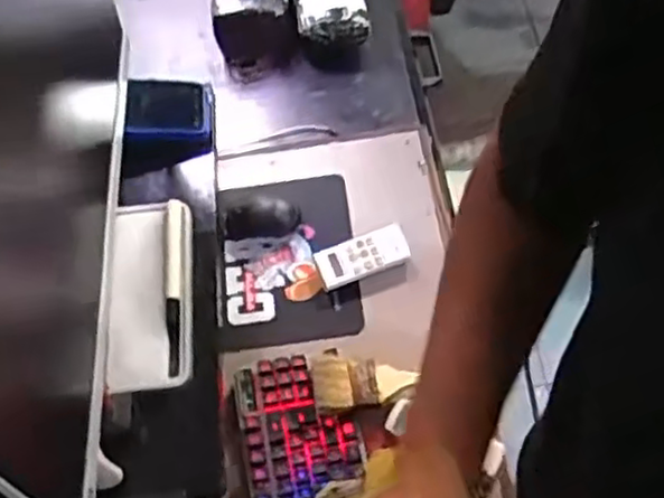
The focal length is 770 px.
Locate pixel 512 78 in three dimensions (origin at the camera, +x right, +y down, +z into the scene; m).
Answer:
(0.519, -0.490, 2.204)

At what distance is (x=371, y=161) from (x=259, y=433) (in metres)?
0.389

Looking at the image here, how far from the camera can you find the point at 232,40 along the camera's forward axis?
1233 millimetres

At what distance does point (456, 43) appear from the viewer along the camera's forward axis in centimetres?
229.2

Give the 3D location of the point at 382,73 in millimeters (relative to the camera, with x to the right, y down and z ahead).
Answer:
(80, -279, 1223)

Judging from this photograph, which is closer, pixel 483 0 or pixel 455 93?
pixel 455 93

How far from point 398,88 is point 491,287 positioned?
76.7cm

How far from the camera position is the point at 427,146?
3.451ft

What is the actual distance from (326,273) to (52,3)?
63.9cm

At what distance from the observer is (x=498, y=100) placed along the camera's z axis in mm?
2209

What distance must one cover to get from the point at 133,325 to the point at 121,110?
0.768 ft

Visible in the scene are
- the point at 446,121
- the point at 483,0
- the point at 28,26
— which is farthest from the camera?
the point at 483,0

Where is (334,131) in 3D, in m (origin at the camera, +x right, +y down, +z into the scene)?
(0.004, -0.184, 1.210)

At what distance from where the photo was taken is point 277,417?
33.34 inches

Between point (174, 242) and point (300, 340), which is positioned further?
point (300, 340)

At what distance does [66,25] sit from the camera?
1.233m

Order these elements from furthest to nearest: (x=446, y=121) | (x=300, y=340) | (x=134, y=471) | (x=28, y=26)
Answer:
1. (x=446, y=121)
2. (x=28, y=26)
3. (x=300, y=340)
4. (x=134, y=471)

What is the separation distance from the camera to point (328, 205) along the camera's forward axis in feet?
3.326

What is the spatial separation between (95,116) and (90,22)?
0.382 meters

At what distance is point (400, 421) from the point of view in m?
0.841

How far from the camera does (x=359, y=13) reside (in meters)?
1.209

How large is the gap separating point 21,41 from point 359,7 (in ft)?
1.713

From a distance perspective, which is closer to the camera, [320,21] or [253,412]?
[253,412]
